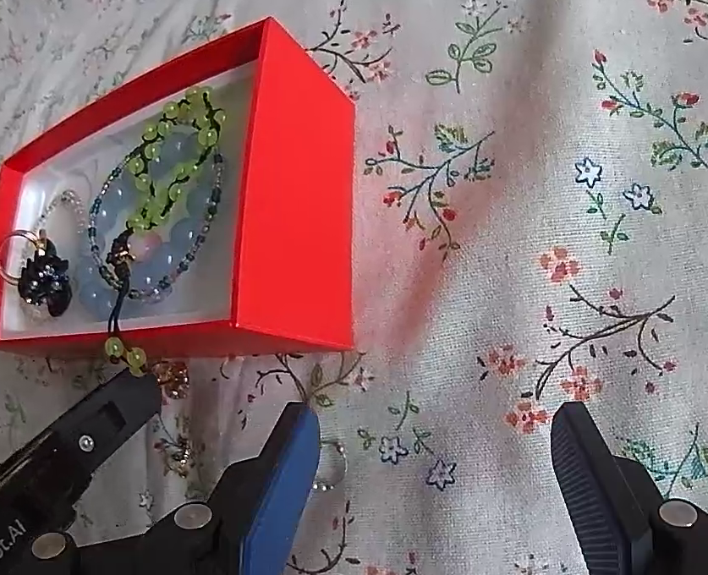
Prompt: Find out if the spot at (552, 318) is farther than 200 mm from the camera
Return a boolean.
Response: false

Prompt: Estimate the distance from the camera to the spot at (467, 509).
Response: 141 mm

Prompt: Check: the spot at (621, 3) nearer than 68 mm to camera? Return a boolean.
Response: false

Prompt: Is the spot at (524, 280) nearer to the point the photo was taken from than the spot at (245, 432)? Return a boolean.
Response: true

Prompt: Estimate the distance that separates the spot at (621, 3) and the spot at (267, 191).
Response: 145 mm

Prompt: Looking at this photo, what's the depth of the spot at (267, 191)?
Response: 136 mm

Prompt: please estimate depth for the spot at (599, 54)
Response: 152 mm

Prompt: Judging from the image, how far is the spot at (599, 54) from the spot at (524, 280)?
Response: 85 mm

